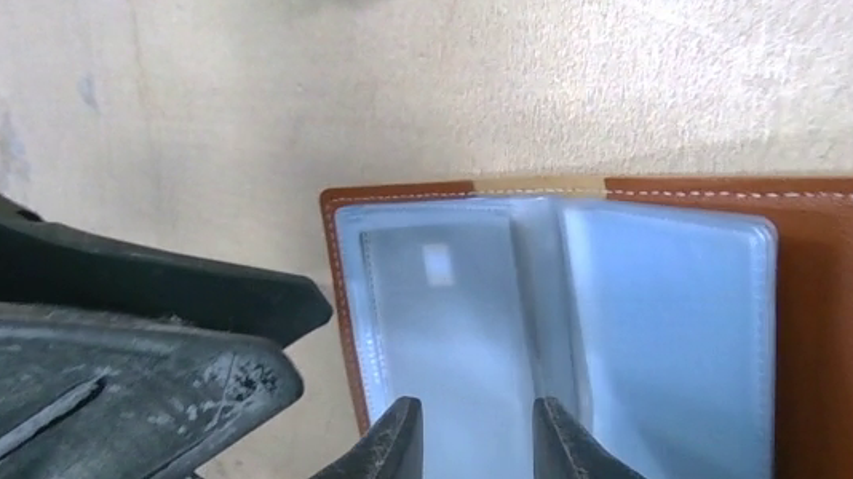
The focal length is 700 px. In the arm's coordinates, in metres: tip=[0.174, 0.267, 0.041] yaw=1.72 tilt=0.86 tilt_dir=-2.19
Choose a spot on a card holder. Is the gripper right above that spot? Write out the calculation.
Card holder: at (582, 300)
Spot straight below the gripper: (543, 377)
Error right in the picture ≈ 0.012 m
Error up in the picture ≈ 0.022 m
Picture right, in the arm's axes = (cos(yaw), sin(yaw)) = (cos(1.72), sin(1.72)) = (-0.149, 0.989)
Picture up, in the arm's axes = (-sin(yaw), cos(yaw)) = (-0.989, -0.149)
Move = error right * picture right + error up * picture up = 0.012 * (-0.149, 0.989) + 0.022 * (-0.989, -0.149) = (-0.024, 0.009) m
Goal = tip + move = (0.174, 0.267) + (-0.024, 0.009) = (0.150, 0.276) m
Distance to move = sqrt((-0.024)^2 + 0.009^2) = 0.026 m
Lined up (within 0.02 m)? 0.026 >= 0.02, so no
